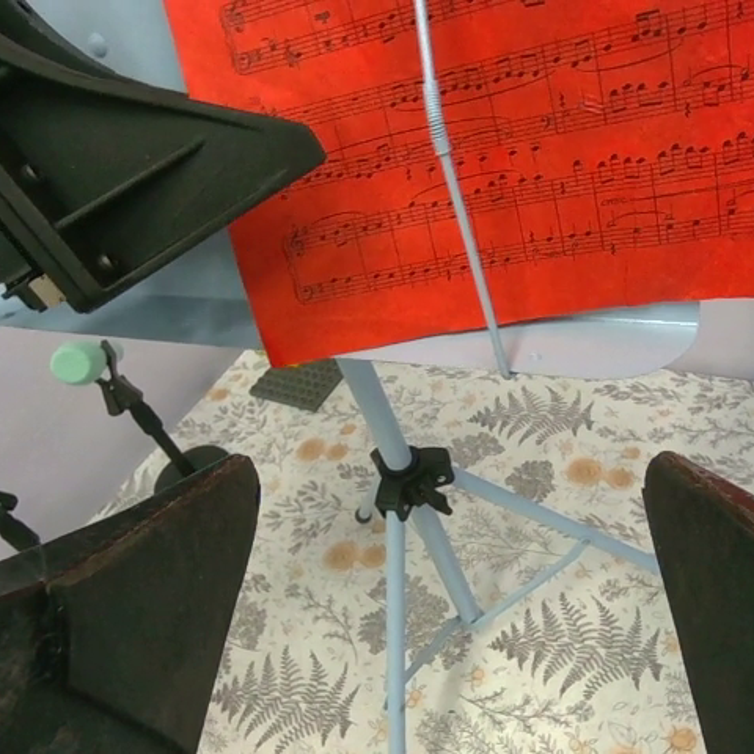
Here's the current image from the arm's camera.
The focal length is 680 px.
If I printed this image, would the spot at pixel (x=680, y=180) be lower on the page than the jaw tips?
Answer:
no
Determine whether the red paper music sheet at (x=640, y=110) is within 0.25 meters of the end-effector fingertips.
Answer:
yes
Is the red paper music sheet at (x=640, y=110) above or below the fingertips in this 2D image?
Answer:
above
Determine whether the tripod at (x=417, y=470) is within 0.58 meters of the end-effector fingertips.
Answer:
yes
